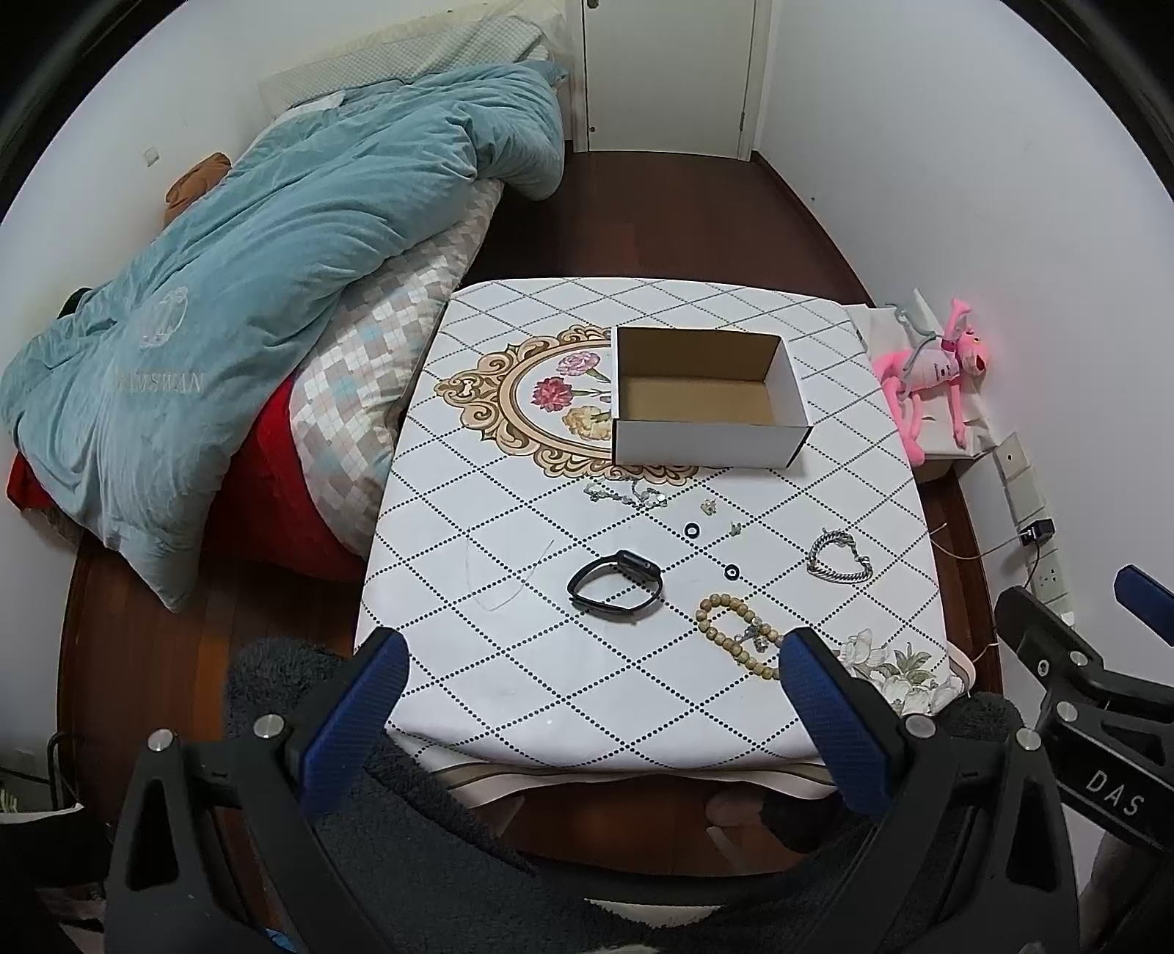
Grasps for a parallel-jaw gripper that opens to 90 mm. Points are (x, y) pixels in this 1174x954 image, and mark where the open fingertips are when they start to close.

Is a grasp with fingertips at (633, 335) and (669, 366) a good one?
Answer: Yes

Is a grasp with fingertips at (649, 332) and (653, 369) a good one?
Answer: No

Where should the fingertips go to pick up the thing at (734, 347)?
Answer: [[586, 404], [641, 401]]

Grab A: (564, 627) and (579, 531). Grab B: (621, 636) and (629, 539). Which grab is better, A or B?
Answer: B

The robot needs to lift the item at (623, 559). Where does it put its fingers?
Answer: [[611, 626], [616, 547]]

